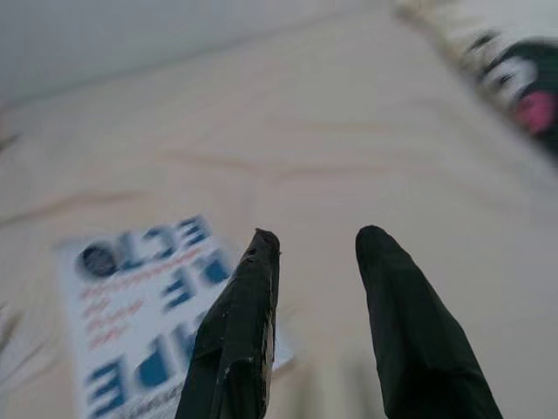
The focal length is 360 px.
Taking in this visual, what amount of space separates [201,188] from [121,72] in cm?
66.7

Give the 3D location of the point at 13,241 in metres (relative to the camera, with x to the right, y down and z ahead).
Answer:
(-0.366, 0.040, 0.481)

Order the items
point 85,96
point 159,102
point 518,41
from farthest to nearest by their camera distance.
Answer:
point 85,96
point 159,102
point 518,41

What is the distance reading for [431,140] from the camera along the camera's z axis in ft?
1.299

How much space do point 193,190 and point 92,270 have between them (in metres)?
0.163

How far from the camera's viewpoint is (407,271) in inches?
3.10

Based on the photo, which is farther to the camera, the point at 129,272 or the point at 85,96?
the point at 85,96

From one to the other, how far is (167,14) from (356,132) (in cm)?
66.0

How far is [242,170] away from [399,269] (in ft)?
1.284

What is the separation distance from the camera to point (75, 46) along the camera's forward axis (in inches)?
35.07

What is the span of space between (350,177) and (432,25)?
36.1cm

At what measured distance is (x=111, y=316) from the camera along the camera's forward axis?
0.300 m

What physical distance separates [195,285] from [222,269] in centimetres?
2.8

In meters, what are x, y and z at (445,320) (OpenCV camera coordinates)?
(0.031, 0.021, 0.067)

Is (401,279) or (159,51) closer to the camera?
(401,279)

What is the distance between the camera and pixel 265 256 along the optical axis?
0.090 metres

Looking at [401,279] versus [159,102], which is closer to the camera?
[401,279]

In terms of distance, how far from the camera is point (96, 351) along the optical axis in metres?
0.276

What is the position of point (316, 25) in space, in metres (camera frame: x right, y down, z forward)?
(0.079, -0.443, 0.845)

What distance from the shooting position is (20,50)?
0.898 m

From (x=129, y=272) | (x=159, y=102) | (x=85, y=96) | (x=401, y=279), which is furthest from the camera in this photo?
(x=85, y=96)

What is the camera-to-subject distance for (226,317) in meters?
0.068

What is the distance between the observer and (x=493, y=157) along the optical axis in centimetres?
34.7
